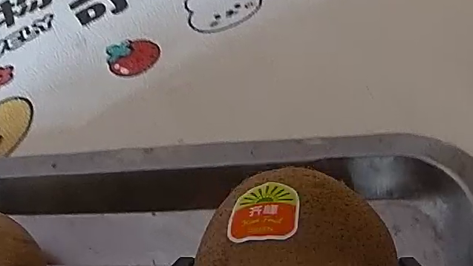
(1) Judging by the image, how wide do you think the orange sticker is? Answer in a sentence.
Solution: The real width of the orange sticker is roughly 16 mm.
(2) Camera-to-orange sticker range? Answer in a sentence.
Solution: In this image, the depth of the orange sticker is roughly 123 mm.
